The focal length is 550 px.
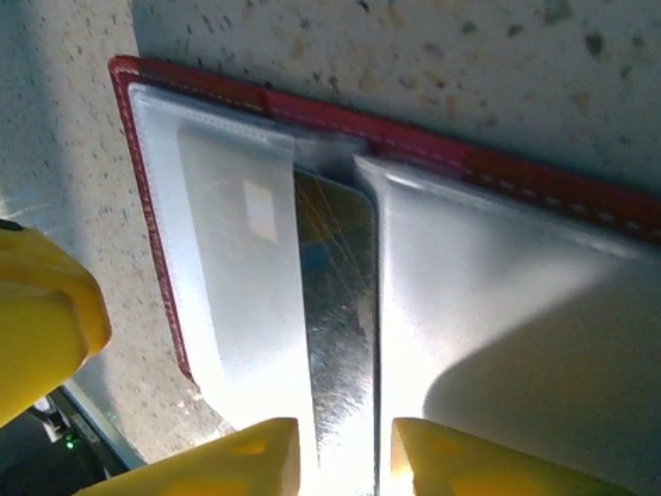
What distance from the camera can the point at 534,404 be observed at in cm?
7.9

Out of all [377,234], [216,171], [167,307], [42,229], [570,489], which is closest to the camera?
[570,489]

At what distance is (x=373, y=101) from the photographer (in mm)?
84

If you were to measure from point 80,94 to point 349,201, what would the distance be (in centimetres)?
12.5

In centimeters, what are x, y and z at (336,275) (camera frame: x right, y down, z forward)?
(0.1, 0.5, 9.7)

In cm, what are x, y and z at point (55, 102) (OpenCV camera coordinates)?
(-9.8, -5.1, 19.3)

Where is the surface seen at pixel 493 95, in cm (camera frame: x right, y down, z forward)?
(2.1, -1.9, 6.9)

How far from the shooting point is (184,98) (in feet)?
0.383

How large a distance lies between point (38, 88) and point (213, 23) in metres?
0.129

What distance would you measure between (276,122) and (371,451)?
0.226ft

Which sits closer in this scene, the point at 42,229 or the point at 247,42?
the point at 247,42

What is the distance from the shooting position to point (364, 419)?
0.110m

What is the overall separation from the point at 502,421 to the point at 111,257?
17.6 centimetres

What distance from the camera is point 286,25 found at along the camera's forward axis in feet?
0.300

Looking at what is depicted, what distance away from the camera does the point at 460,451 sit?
7.6cm

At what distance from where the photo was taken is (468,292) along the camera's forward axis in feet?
0.257

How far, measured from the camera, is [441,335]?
0.085m

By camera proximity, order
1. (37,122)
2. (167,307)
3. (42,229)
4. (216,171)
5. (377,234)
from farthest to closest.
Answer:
1. (42,229)
2. (37,122)
3. (167,307)
4. (216,171)
5. (377,234)

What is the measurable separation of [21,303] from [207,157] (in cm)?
4.4

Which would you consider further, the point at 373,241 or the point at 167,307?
the point at 167,307

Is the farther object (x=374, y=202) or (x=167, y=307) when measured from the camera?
(x=167, y=307)

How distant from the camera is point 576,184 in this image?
0.212 feet

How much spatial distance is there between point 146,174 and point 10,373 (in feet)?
0.202
